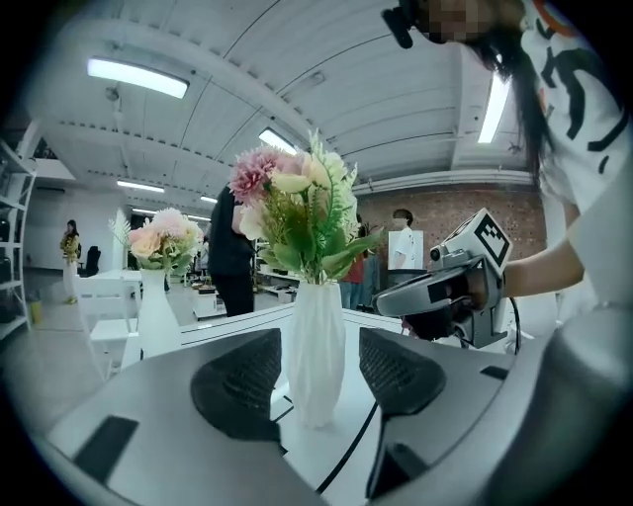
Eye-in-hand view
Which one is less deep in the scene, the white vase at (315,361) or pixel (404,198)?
The white vase at (315,361).
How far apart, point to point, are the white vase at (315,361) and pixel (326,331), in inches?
Around 1.3 inches.
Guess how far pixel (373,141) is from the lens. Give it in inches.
Around 77.5 inches.
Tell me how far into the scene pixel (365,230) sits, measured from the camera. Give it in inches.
Around 112.7 inches.
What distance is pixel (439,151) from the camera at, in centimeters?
Around 180.1 centimeters.
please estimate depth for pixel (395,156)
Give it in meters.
Around 2.221 meters.
